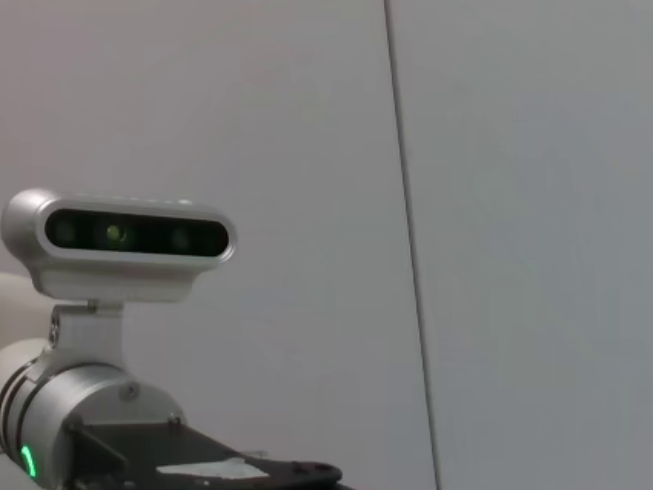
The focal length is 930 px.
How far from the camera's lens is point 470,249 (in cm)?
81.4

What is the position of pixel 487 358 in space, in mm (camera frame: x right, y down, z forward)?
(143, 101, 820)

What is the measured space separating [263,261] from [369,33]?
0.212 m

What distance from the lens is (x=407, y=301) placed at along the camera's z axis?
80.4 cm

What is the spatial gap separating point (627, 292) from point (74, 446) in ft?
1.919

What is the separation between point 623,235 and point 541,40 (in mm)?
191

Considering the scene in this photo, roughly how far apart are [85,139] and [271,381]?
0.247 m

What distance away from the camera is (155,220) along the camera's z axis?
434mm

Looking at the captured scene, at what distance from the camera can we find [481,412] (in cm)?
82.1

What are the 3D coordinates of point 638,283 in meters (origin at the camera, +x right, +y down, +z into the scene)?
(0.286, 0.035, 0.850)

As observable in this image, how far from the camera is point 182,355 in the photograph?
2.500 feet

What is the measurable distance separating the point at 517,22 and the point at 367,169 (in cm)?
18.6

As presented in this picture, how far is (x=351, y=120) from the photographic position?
0.786 metres

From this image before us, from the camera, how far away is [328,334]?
789mm

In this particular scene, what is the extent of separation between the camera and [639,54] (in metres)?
0.843

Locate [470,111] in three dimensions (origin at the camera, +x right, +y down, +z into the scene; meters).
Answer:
(0.126, -0.116, 0.809)

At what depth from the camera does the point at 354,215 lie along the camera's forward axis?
790 mm

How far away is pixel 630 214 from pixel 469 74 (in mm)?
199
